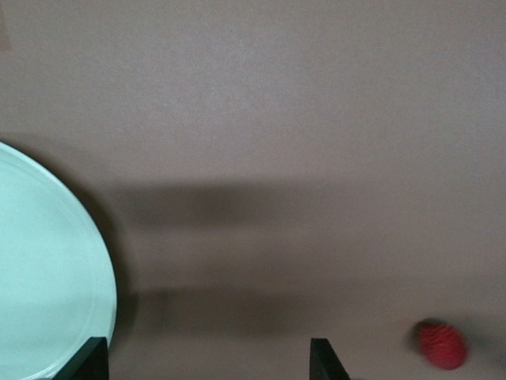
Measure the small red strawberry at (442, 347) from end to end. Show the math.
Real size ≈ 3.2 cm
Endpoints: (442, 323), (442, 368)
Apparent size = 368 - 323 = 45 px
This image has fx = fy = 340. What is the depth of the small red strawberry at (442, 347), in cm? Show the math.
Distance = focal length · real size / apparent size = 340 · 3.2 / 45 = 24.2 cm
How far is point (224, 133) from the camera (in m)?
0.217
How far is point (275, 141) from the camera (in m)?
0.220
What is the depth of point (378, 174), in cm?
22.8
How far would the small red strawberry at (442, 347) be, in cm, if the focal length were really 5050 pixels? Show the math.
Distance = focal length · real size / apparent size = 5050 · 3.2 / 45 = 359.1 cm
